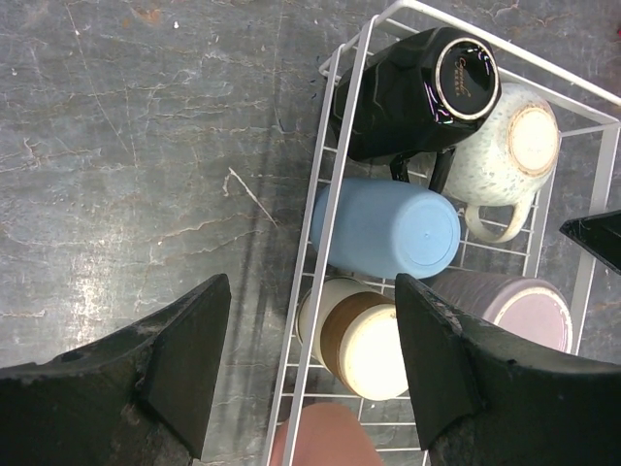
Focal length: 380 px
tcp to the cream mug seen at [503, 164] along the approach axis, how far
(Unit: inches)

5.1 inches

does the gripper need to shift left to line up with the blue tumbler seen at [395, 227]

no

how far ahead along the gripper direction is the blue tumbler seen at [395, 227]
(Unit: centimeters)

6.1 centimeters

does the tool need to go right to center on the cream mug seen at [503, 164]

yes

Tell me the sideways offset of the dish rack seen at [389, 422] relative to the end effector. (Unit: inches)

right 3.2 inches

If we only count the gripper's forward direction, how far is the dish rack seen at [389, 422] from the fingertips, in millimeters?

21 millimeters

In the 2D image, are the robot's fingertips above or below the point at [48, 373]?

above

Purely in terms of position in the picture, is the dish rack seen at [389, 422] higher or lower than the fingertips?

lower

